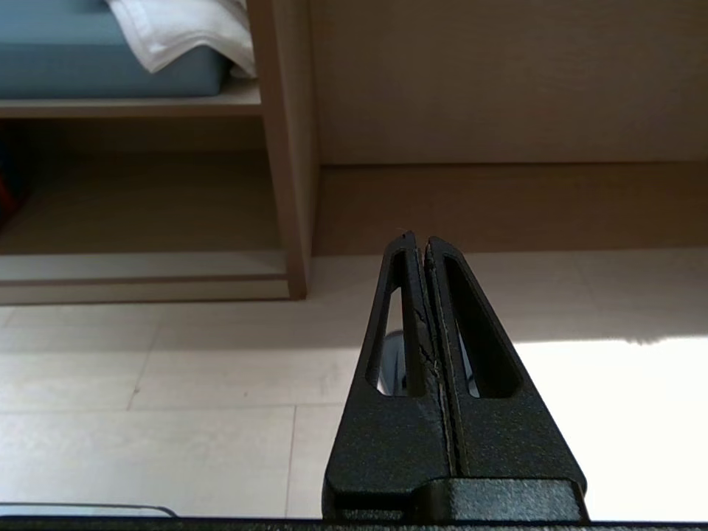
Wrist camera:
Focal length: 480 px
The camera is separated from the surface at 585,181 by 1.30 m.
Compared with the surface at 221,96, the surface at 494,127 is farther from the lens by 0.55 m.
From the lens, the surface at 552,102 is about 1.25 m away.
